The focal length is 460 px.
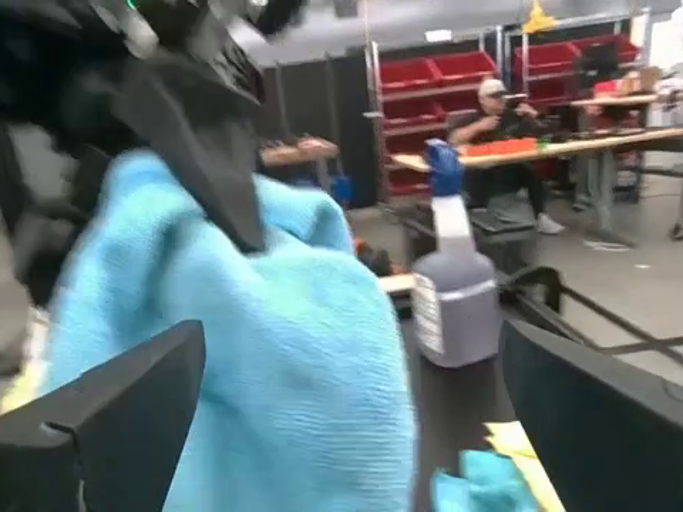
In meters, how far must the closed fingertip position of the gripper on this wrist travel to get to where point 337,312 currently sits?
0.022

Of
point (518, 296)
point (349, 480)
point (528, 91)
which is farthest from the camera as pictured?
point (528, 91)

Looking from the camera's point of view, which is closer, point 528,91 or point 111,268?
point 111,268

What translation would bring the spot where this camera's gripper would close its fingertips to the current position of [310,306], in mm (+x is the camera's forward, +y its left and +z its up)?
(20, 12, 5)

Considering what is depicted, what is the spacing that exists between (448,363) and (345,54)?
179.78 inches

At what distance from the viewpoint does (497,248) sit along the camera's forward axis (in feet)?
7.956

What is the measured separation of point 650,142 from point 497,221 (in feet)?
5.034

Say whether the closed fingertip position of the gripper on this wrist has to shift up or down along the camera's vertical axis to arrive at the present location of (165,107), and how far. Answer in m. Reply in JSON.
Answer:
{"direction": "up", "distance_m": 0.073}

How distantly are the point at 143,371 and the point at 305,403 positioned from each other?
59mm

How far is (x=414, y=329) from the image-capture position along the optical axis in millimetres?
700

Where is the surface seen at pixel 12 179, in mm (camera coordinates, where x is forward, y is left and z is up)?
(621, 468, 108)

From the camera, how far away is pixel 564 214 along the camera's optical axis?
4.307m

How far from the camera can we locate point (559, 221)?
414.5 cm

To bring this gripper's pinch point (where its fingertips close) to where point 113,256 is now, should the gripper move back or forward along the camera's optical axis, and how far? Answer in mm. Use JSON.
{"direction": "forward", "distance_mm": 20}

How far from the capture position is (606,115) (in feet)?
11.466

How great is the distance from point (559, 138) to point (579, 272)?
0.984 meters

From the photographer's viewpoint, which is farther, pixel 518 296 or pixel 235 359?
pixel 518 296

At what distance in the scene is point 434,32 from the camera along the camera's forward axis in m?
4.917

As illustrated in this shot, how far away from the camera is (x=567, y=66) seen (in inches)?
179.44

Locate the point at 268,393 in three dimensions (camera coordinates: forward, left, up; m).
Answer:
(0.124, 0.020, -0.037)

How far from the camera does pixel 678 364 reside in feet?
6.613

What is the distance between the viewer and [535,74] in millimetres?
4594

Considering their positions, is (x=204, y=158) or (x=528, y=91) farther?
(x=528, y=91)

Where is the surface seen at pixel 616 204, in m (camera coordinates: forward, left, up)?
(4.366, -2.517, 0.475)

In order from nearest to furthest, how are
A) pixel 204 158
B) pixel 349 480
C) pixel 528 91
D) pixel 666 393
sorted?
pixel 666 393 < pixel 349 480 < pixel 204 158 < pixel 528 91

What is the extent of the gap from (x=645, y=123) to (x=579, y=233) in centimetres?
89.5

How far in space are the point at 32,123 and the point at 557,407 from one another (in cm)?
20.2
